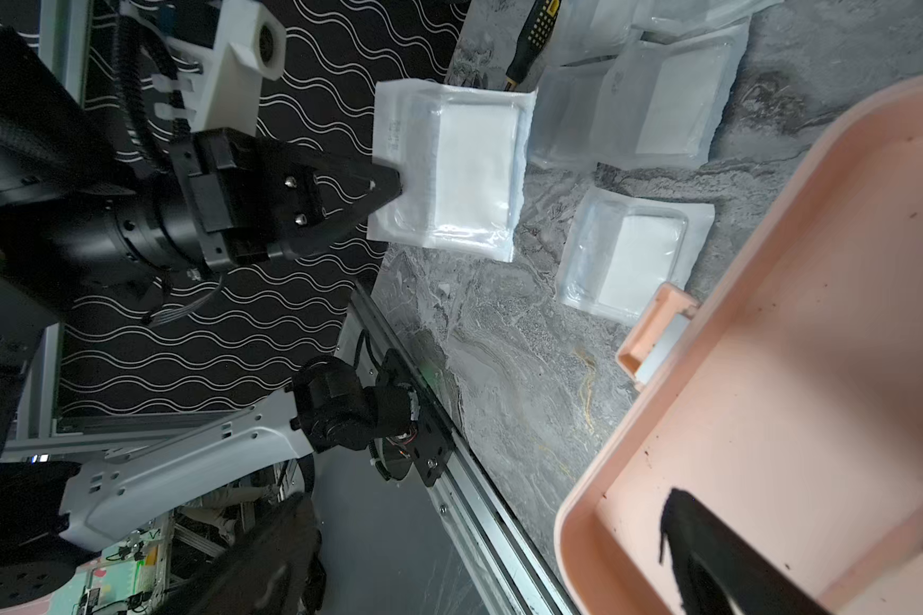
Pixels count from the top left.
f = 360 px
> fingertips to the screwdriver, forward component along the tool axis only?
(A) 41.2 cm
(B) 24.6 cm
(A)
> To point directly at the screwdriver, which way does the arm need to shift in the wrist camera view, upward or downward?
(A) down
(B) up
(B)
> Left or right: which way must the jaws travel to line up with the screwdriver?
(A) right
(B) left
(A)
